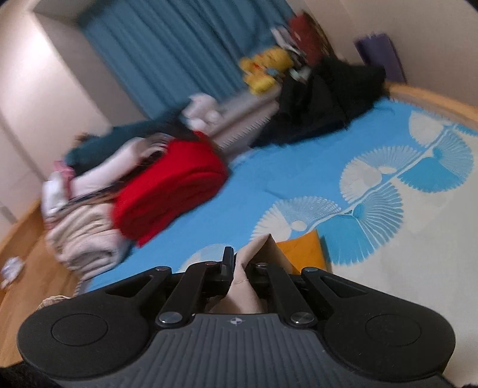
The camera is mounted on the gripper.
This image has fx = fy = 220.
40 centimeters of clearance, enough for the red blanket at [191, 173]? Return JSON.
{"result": true}

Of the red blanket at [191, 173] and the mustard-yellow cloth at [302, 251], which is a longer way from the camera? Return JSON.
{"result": "red blanket"}

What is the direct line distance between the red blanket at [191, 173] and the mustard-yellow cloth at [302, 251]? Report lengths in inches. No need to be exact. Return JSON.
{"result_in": 24}

